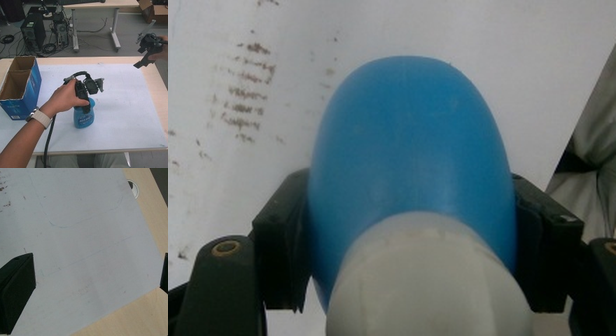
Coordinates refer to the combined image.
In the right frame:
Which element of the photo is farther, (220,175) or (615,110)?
(615,110)

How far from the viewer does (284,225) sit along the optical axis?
2.74 inches

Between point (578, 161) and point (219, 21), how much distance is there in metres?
0.47

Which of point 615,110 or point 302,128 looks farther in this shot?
point 615,110

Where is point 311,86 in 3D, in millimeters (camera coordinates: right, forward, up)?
(-59, 218, 60)

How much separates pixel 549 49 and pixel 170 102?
280mm

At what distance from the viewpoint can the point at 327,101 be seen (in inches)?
8.69

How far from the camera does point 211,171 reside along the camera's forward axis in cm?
22.8

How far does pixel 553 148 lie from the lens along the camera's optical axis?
234mm

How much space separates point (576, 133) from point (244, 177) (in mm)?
393

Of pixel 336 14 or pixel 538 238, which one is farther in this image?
pixel 336 14

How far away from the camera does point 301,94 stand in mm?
219

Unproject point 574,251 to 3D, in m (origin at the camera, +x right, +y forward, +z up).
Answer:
(0.044, 0.076, -0.020)

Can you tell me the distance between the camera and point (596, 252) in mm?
70

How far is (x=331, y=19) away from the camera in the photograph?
21.0cm

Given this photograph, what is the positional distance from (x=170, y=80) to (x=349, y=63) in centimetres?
13.4

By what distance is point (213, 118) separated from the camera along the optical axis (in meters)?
0.22
